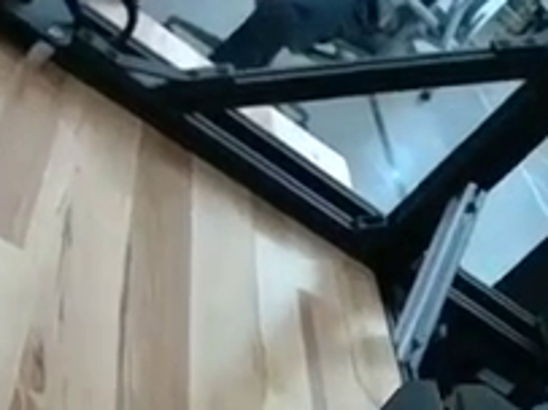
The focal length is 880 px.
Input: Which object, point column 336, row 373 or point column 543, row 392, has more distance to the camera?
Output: Point column 543, row 392
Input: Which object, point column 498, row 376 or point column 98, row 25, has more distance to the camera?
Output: Point column 498, row 376
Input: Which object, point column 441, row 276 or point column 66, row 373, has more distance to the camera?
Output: Point column 441, row 276
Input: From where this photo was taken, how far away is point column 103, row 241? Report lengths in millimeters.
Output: 500 mm
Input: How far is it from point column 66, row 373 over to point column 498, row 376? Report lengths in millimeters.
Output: 494 mm
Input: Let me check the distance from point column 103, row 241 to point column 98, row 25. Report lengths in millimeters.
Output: 204 mm
